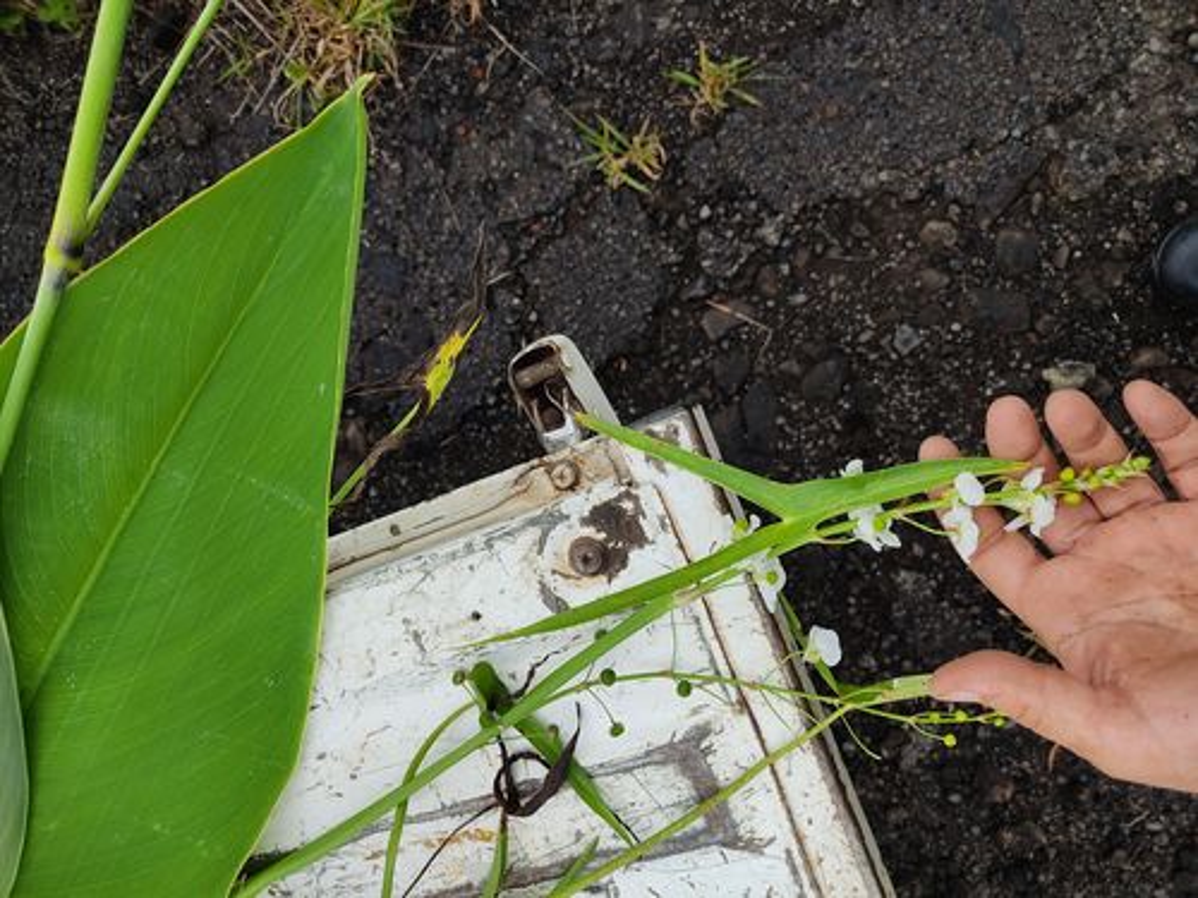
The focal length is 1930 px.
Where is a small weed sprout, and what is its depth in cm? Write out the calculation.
Location: (624, 154)
Edges: (578, 130), (662, 171)
Size in pixels = √((662 − 578)² + (171 − 130)²) = 93 px
Actual size ≈ 5.2 cm
Depth = focal length × actual size / size in pixels = 1930 × 5.2 / 93 = 107.9 cm
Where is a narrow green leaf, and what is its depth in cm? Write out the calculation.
Location: (808, 492)
Edges: (583, 420), (1019, 468)
Size in pixels = √((1019 − 583)² + (468 − 420)²) = 439 px
Actual size ≈ 17.3 cm
Depth = focal length × actual size / size in pixels = 1930 × 17.3 / 439 = 76.1 cm
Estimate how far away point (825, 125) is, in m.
1.055
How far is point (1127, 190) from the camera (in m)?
1.028
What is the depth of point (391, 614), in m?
0.897
